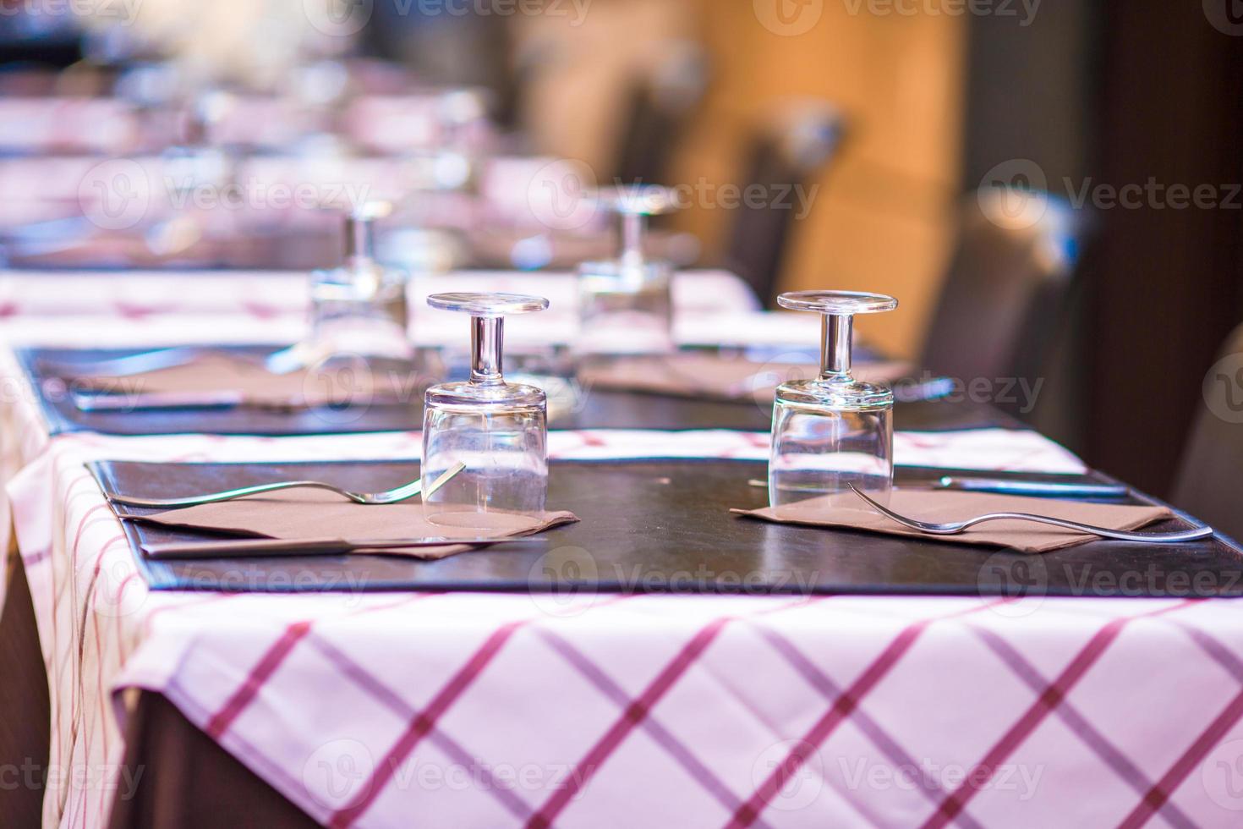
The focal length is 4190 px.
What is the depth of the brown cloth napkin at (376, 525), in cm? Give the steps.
Opposite edges: (119, 516), (577, 516)
Real size across the line of sight ~ 25.2 cm
Size in the image = 577 - 119 = 458 px
Distance = focal length * real size / size in the image = 4190 * 25.2 / 458 = 230.5 cm
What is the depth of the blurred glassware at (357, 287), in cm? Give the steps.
Opposite edges: (361, 203), (365, 359)
Real size across the line of sight ~ 10.4 cm
Size in the image = sqrt((365 - 361)**2 + (359 - 203)**2) = 156 px
Distance = focal length * real size / size in the image = 4190 * 10.4 / 156 = 279.3 cm
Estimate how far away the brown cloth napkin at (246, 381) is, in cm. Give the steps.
Opposite edges: (67, 383), (429, 378)
Real size across the line of sight ~ 23.7 cm
Size in the image = sqrt((429 - 67)**2 + (383 - 378)**2) = 362 px
Distance = focal length * real size / size in the image = 4190 * 23.7 / 362 = 274.3 cm
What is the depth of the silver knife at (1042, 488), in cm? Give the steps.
Opposite edges: (933, 483), (1128, 492)
Real size across the line of sight ~ 11.4 cm
Size in the image = sqrt((1128 - 933)**2 + (492 - 483)**2) = 195 px
Distance = focal length * real size / size in the image = 4190 * 11.4 / 195 = 245.0 cm
